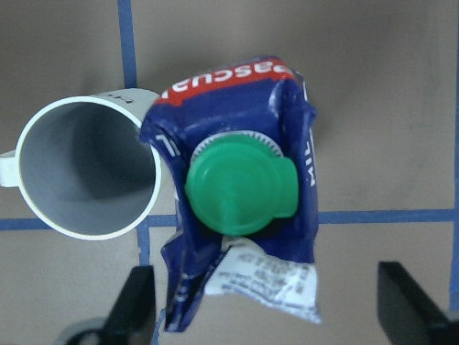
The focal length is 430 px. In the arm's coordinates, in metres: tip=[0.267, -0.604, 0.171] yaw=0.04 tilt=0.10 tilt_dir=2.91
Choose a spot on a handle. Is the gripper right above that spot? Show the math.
Handle: at (7, 170)
Going straight down, the gripper lands at: (269, 182)
Error right in the picture ≈ -0.150 m
Error up in the picture ≈ 0.026 m
Picture right, in the arm's axes = (cos(yaw), sin(yaw)) = (cos(0.04), sin(0.04)) = (0.999, 0.040)
Picture up, in the arm's axes = (-sin(yaw), cos(yaw)) = (-0.040, 0.999)
Move = error right × picture right + error up × picture up = -0.150 × (0.999, 0.040) + 0.026 × (-0.040, 0.999) = (-0.151, 0.020) m
Goal = tip + move = (0.267, -0.604) + (-0.151, 0.020) = (0.116, -0.584) m
Length of the move = √((-0.151)² + 0.020²) = 0.152 m
Lined up (within 0.02 m)? 0.152 ≥ 0.02, so no
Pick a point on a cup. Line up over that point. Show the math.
Cup: at (81, 168)
Going straight down, the gripper lands at: (269, 182)
Error right in the picture ≈ -0.130 m
Error up in the picture ≈ 0.017 m
Picture right, in the arm's axes = (cos(yaw), sin(yaw)) = (cos(0.04), sin(0.04)) = (0.999, 0.040)
Picture up, in the arm's axes = (-sin(yaw), cos(yaw)) = (-0.040, 0.999)
Move = error right × picture right + error up × picture up = -0.130 × (0.999, 0.040) + 0.017 × (-0.040, 0.999) = (-0.131, 0.012) m
Goal = tip + move = (0.267, -0.604) + (-0.131, 0.012) = (0.136, -0.592) m
Length of the move = √((-0.131)² + 0.012²) = 0.132 m
Lined up to begin with (within 0.02 m)? 0.132 ≥ 0.02, so no
